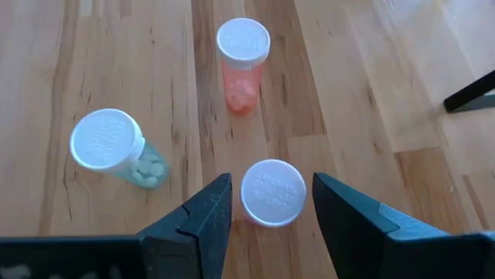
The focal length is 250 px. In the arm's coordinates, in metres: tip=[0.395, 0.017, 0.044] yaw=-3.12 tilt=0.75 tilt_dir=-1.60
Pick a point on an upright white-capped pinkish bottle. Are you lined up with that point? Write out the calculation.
Upright white-capped pinkish bottle: at (272, 192)
Spot straight below the gripper: (277, 182)
Error right in the image ≈ -0.003 m
Error up in the image ≈ -0.006 m
Image right, in the arm's axes = (cos(yaw), sin(yaw)) = (cos(-3.12), sin(-3.12)) = (-1.000, -0.022)
Image up, in the arm's axes = (-sin(yaw), cos(yaw)) = (0.022, -1.000)
Move = error right · image right + error up · image up = -0.003 · (-1.000, -0.022) + (-0.006) · (0.022, -1.000) = (0.003, 0.006) m
Target = tip + move = (0.395, 0.017) + (0.003, 0.006) = (0.398, 0.023) m
Length of the move = √(0.003² + 0.006²) = 0.007 m
Lined up (within 0.02 m)? 0.007 < 0.02, so yes
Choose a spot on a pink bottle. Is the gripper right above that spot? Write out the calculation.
Pink bottle: at (244, 62)
Spot straight below the gripper: (277, 182)
Error right in the image ≈ -0.015 m
Error up in the image ≈ 0.055 m
Image right, in the arm's axes = (cos(yaw), sin(yaw)) = (cos(-3.12), sin(-3.12)) = (-1.000, -0.022)
Image up, in the arm's axes = (-sin(yaw), cos(yaw)) = (0.022, -1.000)
Move = error right · image right + error up · image up = -0.015 · (-1.000, -0.022) + 0.055 · (0.022, -1.000) = (0.016, -0.055) m
Target = tip + move = (0.395, 0.017) + (0.016, -0.055) = (0.411, -0.038) m
Length of the move = √(0.016² + (-0.055)²) = 0.057 m
Lined up (within 0.02 m)? 0.057 ≥ 0.02, so no
